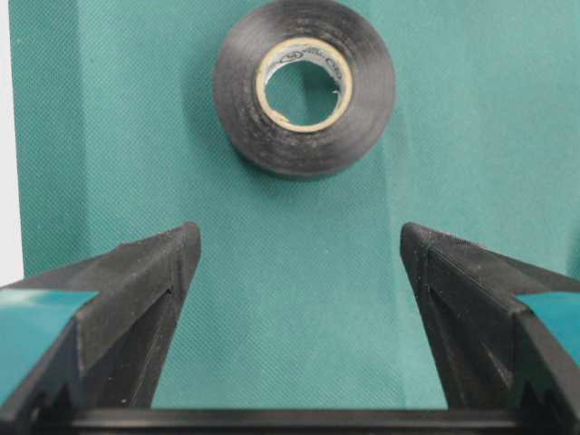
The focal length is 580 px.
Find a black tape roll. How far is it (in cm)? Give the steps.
Position in the image: (321, 32)
Edge pixels: (214, 88), (394, 88)
Span in pixels = 394 - 214 = 180 px
Real span: about 6.8 cm
Depth = focal length * real span / span in pixels = 580 * 6.8 / 180 = 21.9 cm
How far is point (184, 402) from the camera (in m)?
0.222
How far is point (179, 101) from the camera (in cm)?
23.4
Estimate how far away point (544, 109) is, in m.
0.240
